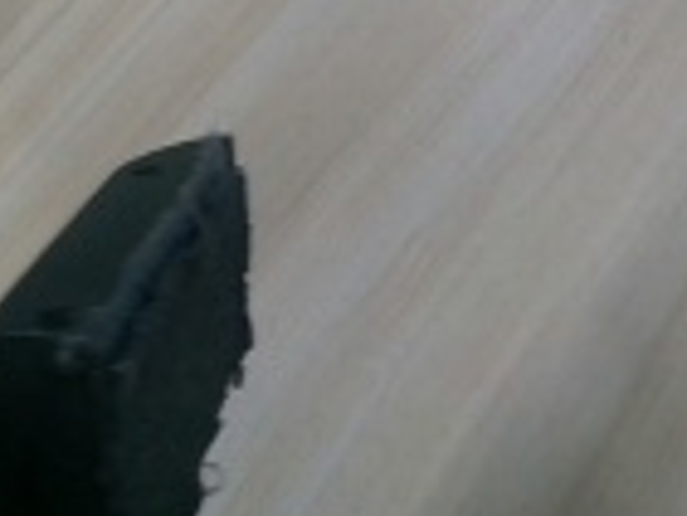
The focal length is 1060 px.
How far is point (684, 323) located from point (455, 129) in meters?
0.048

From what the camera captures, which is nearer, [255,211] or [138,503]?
[138,503]

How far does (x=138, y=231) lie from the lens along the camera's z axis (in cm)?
8.2

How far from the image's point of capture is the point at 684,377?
6.04 inches

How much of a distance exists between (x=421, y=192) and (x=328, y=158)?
0.017 m

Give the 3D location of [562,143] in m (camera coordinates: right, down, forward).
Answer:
(0.036, -0.019, 0.170)

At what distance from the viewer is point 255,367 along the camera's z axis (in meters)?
0.162

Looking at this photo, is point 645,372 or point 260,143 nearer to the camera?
point 645,372

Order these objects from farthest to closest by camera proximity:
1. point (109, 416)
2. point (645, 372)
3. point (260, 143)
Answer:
point (260, 143) > point (645, 372) > point (109, 416)

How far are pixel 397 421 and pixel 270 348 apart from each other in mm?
22

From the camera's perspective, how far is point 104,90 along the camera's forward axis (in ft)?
0.602

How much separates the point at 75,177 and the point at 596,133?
8.5 centimetres

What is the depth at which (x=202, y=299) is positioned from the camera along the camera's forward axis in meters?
0.088

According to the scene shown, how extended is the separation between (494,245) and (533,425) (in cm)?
2.9

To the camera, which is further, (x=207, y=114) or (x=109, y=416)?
(x=207, y=114)

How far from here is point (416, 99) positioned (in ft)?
0.577

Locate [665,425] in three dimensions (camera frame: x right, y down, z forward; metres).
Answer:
(0.046, 0.024, 0.151)

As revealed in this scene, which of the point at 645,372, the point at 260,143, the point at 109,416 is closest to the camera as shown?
the point at 109,416

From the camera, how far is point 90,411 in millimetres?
71

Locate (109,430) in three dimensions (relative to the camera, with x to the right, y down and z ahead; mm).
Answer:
(-15, 11, 72)

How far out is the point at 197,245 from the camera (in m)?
0.087

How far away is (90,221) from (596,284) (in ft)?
0.314

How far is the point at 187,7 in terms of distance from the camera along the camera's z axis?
7.40 inches
